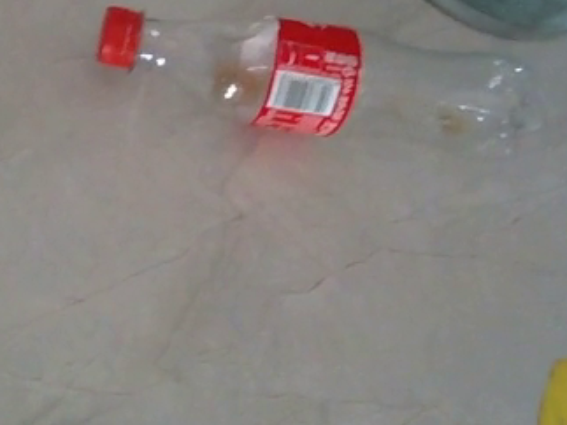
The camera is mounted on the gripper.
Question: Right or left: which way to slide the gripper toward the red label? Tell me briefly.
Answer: Confirmed: right.

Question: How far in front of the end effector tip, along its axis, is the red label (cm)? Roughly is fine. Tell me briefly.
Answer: It's 25 cm.

